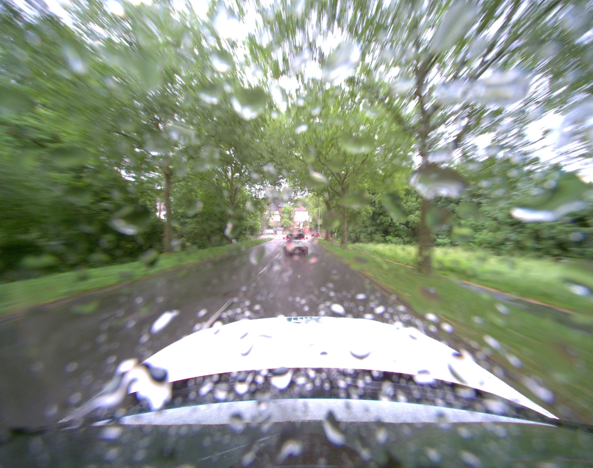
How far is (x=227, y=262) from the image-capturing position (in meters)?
11.3

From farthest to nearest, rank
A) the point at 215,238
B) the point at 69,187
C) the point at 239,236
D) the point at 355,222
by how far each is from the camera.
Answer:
the point at 239,236 > the point at 355,222 > the point at 215,238 > the point at 69,187

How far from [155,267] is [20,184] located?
23.2 feet

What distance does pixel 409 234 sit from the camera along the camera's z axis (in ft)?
173

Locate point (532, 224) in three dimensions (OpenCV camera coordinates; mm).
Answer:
(20801, -771, 19906)

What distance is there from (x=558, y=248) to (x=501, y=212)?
475 inches

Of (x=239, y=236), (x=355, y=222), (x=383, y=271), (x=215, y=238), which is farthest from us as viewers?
(x=239, y=236)

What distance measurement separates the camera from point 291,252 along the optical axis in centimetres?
1465

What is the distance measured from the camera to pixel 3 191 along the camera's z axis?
894cm

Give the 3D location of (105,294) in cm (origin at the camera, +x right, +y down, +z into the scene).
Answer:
(-538, 169, 612)

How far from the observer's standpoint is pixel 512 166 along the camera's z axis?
414 inches

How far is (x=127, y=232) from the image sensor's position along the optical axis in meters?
21.9

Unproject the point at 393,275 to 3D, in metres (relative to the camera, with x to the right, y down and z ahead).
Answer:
(3.01, 1.37, 7.16)

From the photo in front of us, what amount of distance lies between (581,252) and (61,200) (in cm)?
3483

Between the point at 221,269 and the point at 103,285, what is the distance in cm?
378

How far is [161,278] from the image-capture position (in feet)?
29.0

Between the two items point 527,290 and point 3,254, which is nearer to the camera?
point 527,290

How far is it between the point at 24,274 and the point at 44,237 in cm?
533

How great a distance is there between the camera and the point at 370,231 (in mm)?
44885

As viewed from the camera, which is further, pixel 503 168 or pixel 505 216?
pixel 505 216

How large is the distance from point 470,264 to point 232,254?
54.8ft

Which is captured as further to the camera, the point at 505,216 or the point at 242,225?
the point at 242,225

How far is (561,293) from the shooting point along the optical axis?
8.83 meters
